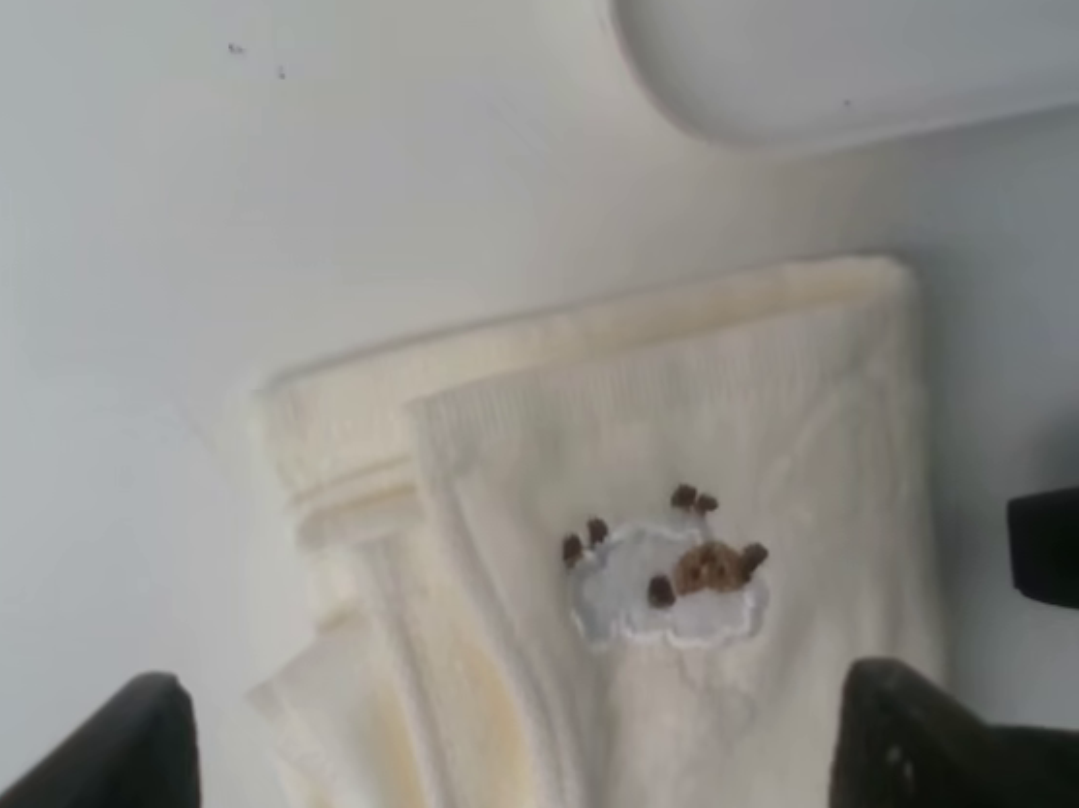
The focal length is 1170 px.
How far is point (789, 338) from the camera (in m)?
0.24
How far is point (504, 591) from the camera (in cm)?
23.6
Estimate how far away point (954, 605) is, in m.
0.27
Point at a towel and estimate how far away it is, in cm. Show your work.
Position in the image: (616, 531)
Endpoints: (315, 608), (930, 564)
Size in pixels = sqrt((930 - 315)^2 + (608 - 564)^2) = 617 px
Actual size ≈ 13.4 cm
Depth = focal length * actual size / size in pixels = 1170 * 13.4 / 617 = 25.4 cm
